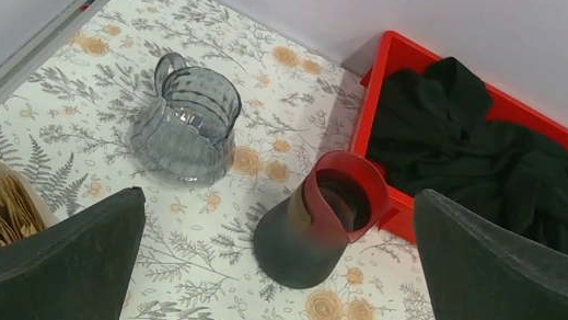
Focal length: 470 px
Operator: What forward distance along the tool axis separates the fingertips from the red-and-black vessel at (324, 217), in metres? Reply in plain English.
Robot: In the pointing direction, the distance still to close between the jaws and the red-and-black vessel at (324, 217) is 0.115 metres.
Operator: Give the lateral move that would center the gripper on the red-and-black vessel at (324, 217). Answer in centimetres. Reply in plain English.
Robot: Lining my fingers up with the red-and-black vessel at (324, 217) takes a sideways move of 3.2 centimetres to the right.
